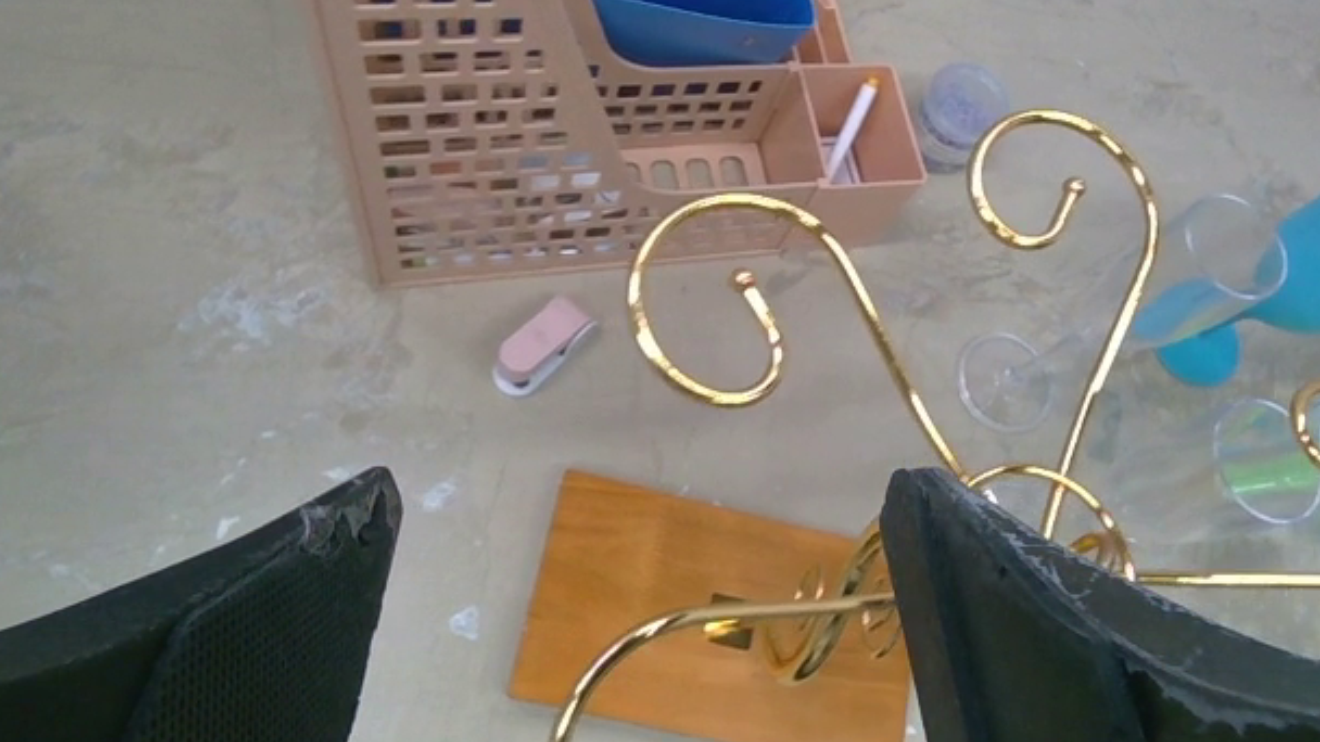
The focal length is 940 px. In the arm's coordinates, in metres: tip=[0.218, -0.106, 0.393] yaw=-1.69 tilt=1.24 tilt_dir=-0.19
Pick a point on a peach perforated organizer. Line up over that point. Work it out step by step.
Peach perforated organizer: pixel (526, 146)
Spot straight below the gripper: (539, 654)
Error right in the picture ≈ -0.029 m
Error up in the picture ≈ 0.214 m
Picture right, in the arm's axes = (cos(yaw), sin(yaw)) = (cos(-1.69), sin(-1.69)) = (-0.119, -0.993)
Picture up, in the arm's axes = (-sin(yaw), cos(yaw)) = (0.993, -0.119)
Move = error right × picture right + error up × picture up = -0.029 × (-0.119, -0.993) + 0.214 × (0.993, -0.119) = (0.216, 0.003) m
Target = tip + move = (0.218, -0.106) + (0.216, 0.003) = (0.434, -0.103) m
Distance to move = √(0.216² + 0.003²) = 0.216 m
Lined up before the move (within 0.02 m)? 0.216 ≥ 0.02, so no
